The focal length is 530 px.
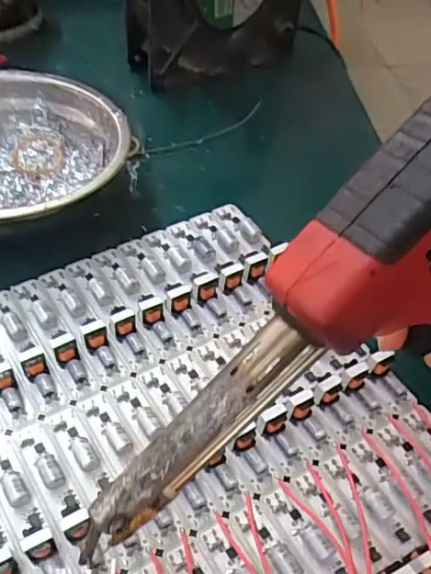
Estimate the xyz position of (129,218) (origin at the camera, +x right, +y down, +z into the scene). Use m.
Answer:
(-0.050, -0.035, 0.310)

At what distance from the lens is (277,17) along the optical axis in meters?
0.42

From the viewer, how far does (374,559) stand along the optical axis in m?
0.19

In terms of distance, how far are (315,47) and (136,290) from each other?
27.2cm

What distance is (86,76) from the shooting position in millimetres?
426

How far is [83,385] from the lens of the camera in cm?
22.8

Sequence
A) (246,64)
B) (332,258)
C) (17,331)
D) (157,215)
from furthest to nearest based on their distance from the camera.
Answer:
(246,64) > (157,215) > (17,331) > (332,258)

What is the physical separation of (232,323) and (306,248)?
117 millimetres

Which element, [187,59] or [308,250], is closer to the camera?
[308,250]

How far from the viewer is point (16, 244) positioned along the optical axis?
10.79 inches

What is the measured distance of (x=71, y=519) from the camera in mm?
175

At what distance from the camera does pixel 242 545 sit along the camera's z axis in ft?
0.61

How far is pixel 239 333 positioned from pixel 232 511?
0.288 feet

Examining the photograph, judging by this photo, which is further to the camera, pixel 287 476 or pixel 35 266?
pixel 35 266

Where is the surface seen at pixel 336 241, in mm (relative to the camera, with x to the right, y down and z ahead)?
(30, -10, 143)

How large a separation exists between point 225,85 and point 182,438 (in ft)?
1.10

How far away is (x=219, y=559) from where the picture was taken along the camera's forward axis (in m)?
0.18

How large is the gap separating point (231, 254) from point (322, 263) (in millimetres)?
151

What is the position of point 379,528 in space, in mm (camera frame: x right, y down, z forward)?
(63, 95, 197)

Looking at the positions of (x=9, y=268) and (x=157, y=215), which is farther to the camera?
(x=157, y=215)

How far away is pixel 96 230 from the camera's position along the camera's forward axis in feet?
0.98

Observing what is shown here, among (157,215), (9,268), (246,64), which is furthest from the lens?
(246,64)

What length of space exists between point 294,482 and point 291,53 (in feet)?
1.10
